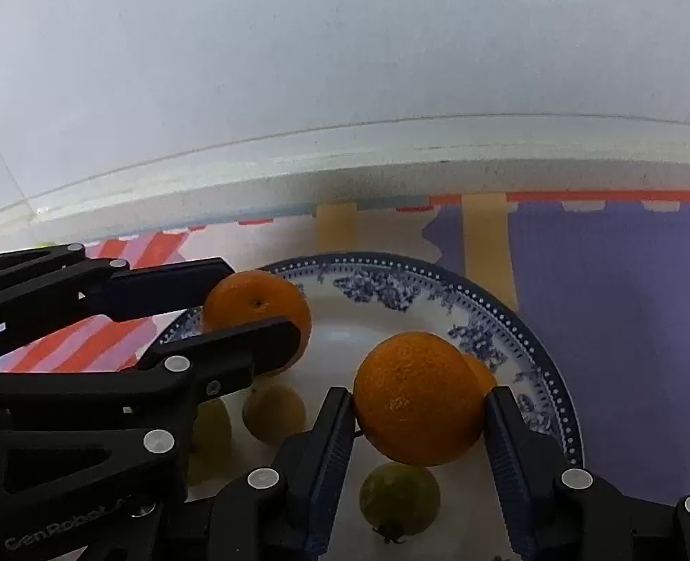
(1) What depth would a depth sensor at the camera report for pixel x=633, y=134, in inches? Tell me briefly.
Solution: Around 7.5 inches.
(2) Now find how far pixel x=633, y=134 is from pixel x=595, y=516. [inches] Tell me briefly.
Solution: Around 8.7 inches, point to point.
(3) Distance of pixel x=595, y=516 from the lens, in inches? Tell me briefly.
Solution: Close to 2.2 inches.
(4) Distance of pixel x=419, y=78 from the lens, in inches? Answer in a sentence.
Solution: It's about 8.0 inches away.
